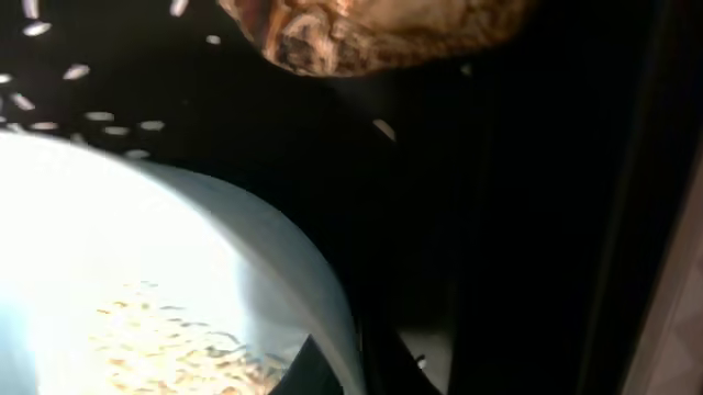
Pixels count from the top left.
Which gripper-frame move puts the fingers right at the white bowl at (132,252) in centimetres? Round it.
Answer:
left: 6, then up: 1, then forward: 1
